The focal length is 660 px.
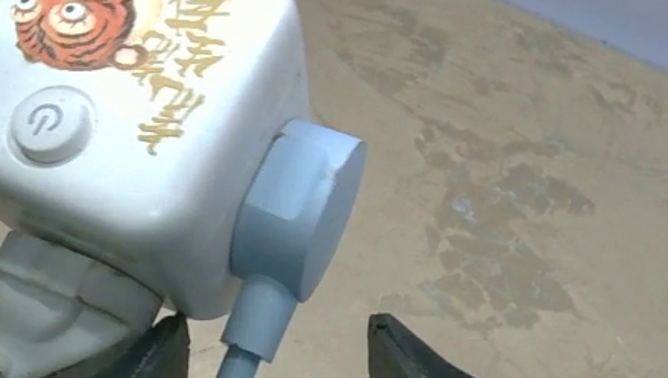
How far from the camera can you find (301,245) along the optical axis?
0.387 feet

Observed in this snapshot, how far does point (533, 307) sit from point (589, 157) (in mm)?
145

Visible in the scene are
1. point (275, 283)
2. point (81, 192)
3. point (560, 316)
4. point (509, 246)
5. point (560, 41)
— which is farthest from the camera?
point (560, 41)

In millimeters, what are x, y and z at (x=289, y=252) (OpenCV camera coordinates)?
(-8, 12, 119)

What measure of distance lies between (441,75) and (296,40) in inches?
16.47

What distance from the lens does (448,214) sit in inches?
16.96

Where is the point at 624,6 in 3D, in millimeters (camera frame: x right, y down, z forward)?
(248, -156, 588)

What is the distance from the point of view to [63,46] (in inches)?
4.42

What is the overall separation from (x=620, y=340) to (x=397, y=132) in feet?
0.65

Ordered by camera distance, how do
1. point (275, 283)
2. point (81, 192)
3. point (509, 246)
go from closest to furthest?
point (81, 192)
point (275, 283)
point (509, 246)

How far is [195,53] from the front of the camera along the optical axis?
0.11 meters

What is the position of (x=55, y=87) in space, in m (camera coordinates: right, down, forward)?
(-0.047, -0.017, 0.108)

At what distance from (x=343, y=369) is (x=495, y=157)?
0.20 m

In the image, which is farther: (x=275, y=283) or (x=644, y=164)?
(x=644, y=164)

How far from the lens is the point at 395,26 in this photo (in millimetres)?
565

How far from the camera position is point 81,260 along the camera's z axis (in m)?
0.12

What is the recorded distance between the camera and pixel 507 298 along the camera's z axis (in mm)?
393

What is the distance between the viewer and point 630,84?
0.55 m

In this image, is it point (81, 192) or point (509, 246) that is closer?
point (81, 192)

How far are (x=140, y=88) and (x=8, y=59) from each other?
0.03 m

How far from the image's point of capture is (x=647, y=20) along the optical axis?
58.3 centimetres

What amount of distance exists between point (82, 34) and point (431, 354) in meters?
0.08

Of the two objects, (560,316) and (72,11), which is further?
(560,316)
